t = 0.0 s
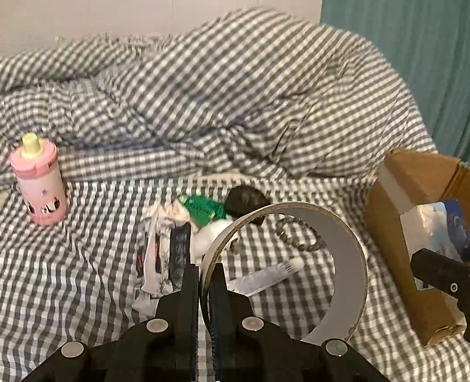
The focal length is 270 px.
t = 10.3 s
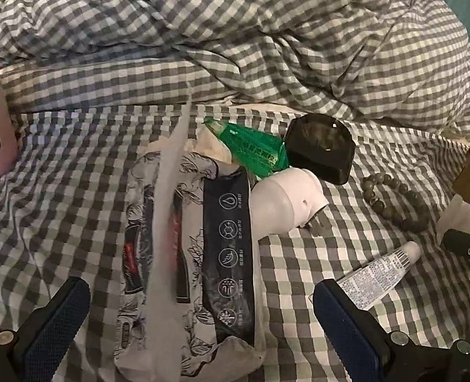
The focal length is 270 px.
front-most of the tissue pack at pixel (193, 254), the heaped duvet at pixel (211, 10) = tissue pack
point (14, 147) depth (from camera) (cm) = 23
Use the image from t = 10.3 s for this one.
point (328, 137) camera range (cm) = 25
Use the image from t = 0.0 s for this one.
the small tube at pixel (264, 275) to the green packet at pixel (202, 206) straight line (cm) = 14
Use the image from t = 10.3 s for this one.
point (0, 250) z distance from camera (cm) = 14
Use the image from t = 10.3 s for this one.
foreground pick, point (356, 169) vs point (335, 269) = point (335, 269)
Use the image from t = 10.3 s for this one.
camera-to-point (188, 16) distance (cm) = 24
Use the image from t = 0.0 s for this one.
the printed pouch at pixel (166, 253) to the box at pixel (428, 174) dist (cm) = 48
